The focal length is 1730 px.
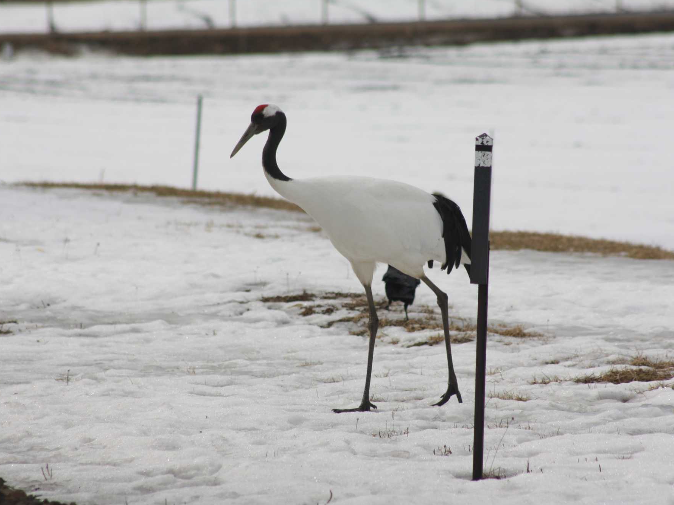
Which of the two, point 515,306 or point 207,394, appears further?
point 515,306

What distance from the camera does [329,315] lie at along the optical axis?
16610 millimetres

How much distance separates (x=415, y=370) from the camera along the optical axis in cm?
1329

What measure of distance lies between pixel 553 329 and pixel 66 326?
4433 mm

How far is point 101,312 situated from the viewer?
16741mm

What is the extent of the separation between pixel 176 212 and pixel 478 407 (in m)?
20.5

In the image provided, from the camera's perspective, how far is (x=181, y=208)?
1146 inches

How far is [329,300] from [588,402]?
6598 mm

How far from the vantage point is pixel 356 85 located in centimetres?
6719

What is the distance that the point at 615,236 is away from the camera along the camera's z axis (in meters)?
30.5

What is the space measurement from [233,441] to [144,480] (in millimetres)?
1223

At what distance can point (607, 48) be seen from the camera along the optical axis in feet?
243

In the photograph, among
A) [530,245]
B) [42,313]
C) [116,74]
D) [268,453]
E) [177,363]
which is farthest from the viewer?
[116,74]

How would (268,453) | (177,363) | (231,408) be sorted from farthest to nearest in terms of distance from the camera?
(177,363)
(231,408)
(268,453)

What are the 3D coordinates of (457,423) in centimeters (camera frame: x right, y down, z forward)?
(72, 103, 1039)

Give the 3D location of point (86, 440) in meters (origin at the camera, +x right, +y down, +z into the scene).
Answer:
(-1.37, 1.03, 9.44)

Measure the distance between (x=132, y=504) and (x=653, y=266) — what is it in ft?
49.5

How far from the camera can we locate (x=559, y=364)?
13.4m

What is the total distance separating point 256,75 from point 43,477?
2526 inches

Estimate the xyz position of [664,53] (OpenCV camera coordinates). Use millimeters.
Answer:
(13468, -8208, 70818)

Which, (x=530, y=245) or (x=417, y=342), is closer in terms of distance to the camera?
(x=417, y=342)

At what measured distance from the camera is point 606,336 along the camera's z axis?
15.2 meters

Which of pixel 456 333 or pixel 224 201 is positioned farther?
pixel 224 201
